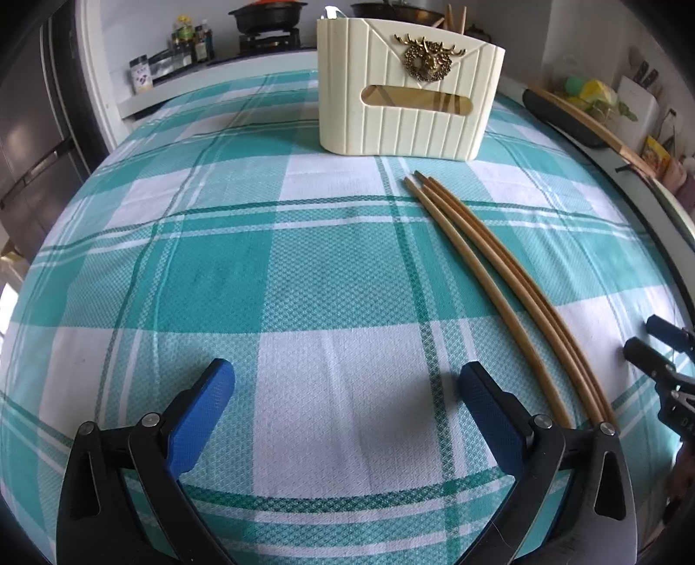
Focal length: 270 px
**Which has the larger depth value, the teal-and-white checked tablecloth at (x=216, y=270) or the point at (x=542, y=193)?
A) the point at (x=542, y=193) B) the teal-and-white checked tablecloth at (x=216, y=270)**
A

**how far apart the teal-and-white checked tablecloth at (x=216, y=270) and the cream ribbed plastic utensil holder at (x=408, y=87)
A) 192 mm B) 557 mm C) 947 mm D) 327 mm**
A

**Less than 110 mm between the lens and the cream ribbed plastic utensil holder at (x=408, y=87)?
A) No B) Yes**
A

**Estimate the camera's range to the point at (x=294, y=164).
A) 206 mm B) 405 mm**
A

